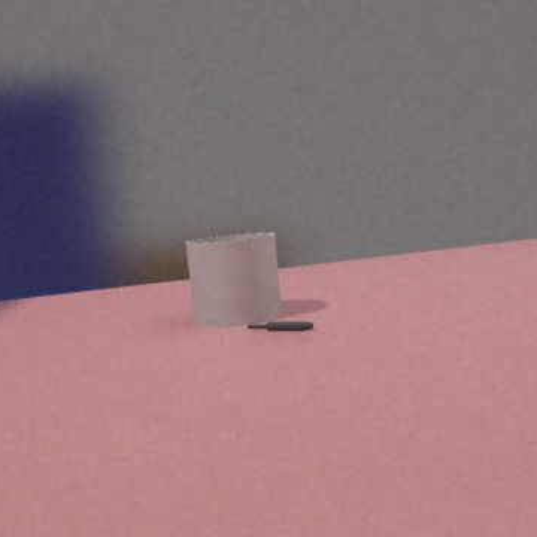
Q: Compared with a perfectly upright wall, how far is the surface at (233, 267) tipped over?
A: 0 deg
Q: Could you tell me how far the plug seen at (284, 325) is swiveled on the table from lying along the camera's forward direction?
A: 69 deg
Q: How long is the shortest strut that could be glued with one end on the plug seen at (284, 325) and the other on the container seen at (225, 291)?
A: 2.4 centimeters
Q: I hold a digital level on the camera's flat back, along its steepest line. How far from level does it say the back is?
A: 83 deg
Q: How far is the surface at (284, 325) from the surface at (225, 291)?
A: 6.7 centimeters
